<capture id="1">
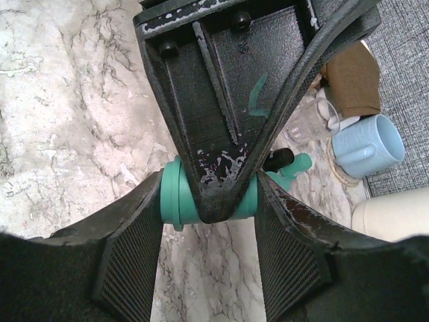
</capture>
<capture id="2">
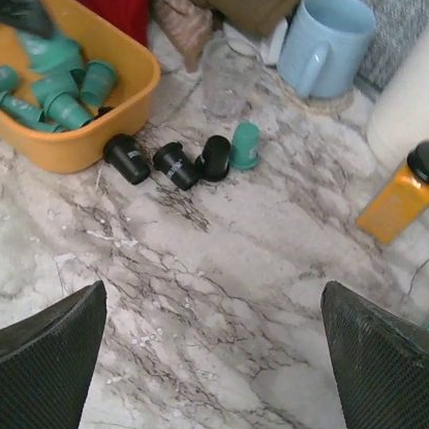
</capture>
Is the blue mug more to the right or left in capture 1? Right.
